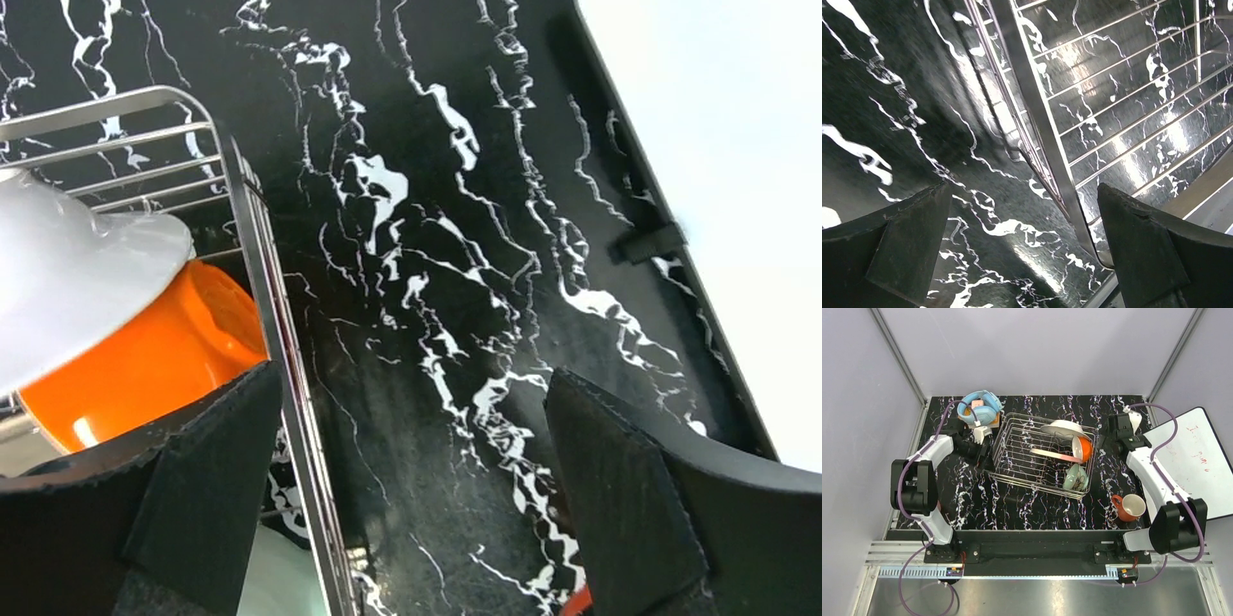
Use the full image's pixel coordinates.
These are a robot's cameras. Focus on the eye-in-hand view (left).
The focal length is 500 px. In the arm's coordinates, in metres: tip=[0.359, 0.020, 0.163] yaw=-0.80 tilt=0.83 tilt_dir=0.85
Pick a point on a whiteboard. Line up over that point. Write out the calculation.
Whiteboard: at (720, 154)
Spot straight below the gripper: (434, 334)
Error right in the image ~ 0.136 m
Error up in the image ~ 0.088 m
Image right, in the arm's axes = (cos(yaw), sin(yaw)) = (cos(-0.80), sin(-0.80)) = (0.697, -0.717)
Image up, in the arm's axes = (-sin(yaw), cos(yaw)) = (0.717, 0.697)
Move = error right * image right + error up * image up = 0.136 * (0.697, -0.717) + 0.088 * (0.717, 0.697) = (0.158, -0.036) m
Target = tip + move = (0.359, 0.020) + (0.158, -0.036) = (0.517, -0.016) m
Length of the move = sqrt(0.158**2 + (-0.036)**2) = 0.162 m
Lined up before the move (within 0.02 m)? 0.162 >= 0.02, so no
